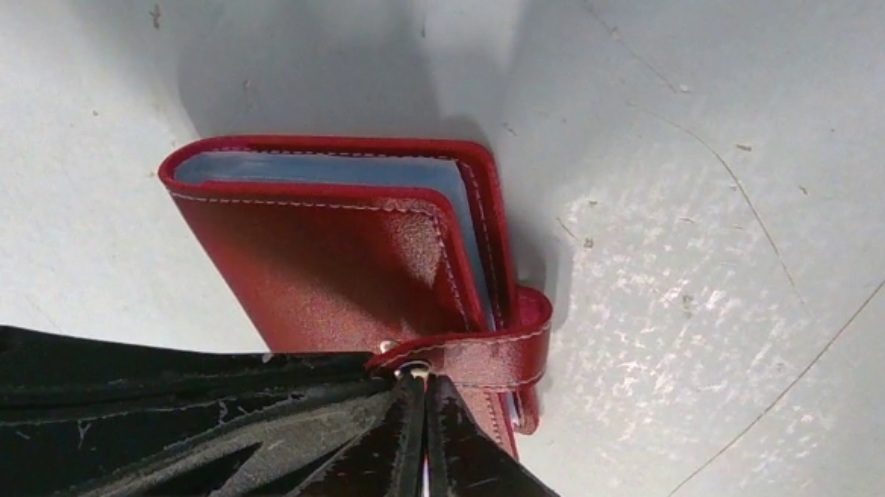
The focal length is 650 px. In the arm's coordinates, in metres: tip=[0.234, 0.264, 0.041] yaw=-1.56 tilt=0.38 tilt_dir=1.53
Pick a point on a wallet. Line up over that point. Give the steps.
Wallet: pixel (349, 226)
Spot straight below the gripper: (469, 297)
Gap right in the image ~ -0.019 m
Gap up in the image ~ 0.038 m
Image right, in the arm's axes = (cos(yaw), sin(yaw)) = (cos(-1.56), sin(-1.56)) = (0.011, -1.000)
Image up, in the arm's axes = (-sin(yaw), cos(yaw)) = (1.000, 0.011)
Move = gap right * image right + gap up * image up = -0.019 * (0.011, -1.000) + 0.038 * (1.000, 0.011) = (0.038, 0.019) m
Target = tip + move = (0.234, 0.264) + (0.038, 0.019) = (0.272, 0.283) m
Distance to move = sqrt(0.038**2 + 0.019**2) = 0.042 m
Lined up before moving (within 0.02 m)? 0.042 >= 0.02, so no
